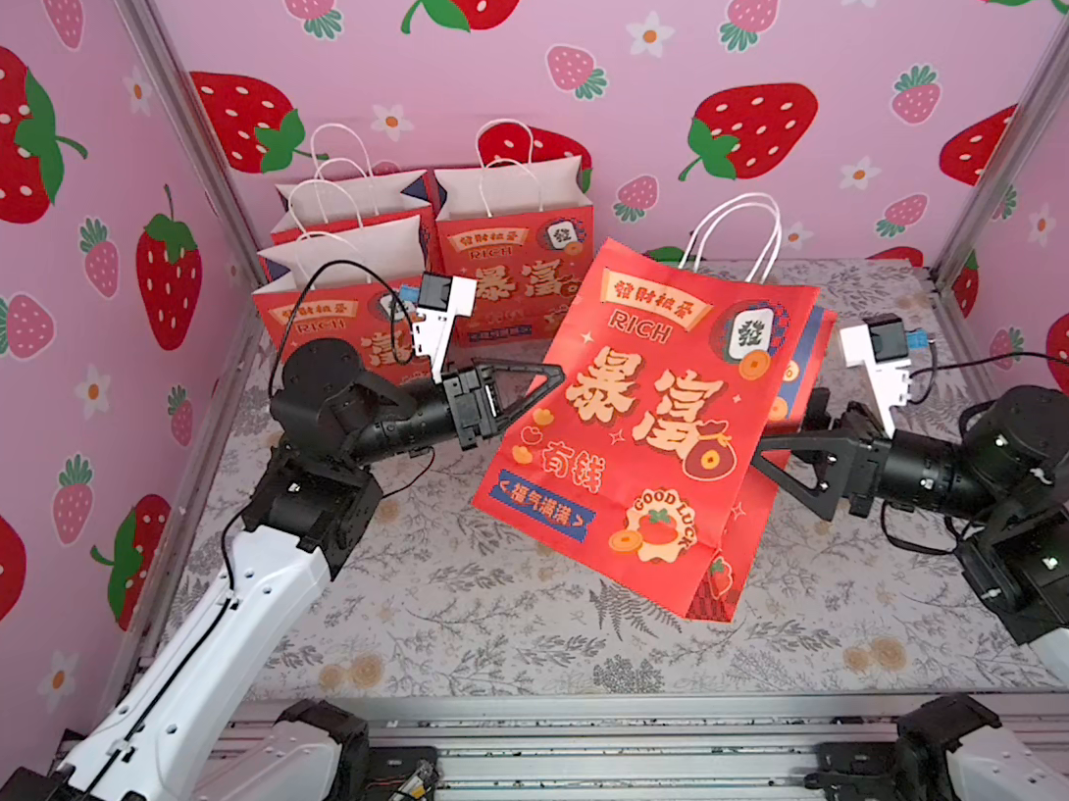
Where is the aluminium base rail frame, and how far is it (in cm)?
(659, 791), 76.5 cm
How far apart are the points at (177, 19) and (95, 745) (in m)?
0.864
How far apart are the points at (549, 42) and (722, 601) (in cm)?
74.8
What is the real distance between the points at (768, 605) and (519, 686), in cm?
31.7
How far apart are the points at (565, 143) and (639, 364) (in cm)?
57.5
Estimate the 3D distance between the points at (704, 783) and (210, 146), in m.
1.051
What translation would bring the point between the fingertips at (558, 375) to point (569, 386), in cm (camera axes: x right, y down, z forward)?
0.9, 0.9, -0.1
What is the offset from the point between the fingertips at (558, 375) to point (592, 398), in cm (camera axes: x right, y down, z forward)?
3.0, 1.9, -1.6
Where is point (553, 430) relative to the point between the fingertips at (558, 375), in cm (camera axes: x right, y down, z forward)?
-0.4, 4.6, -1.7
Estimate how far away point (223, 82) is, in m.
1.011
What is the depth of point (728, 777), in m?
0.772
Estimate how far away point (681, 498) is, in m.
0.530
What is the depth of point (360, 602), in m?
0.883
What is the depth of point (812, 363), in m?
0.589
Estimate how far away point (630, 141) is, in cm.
108.9
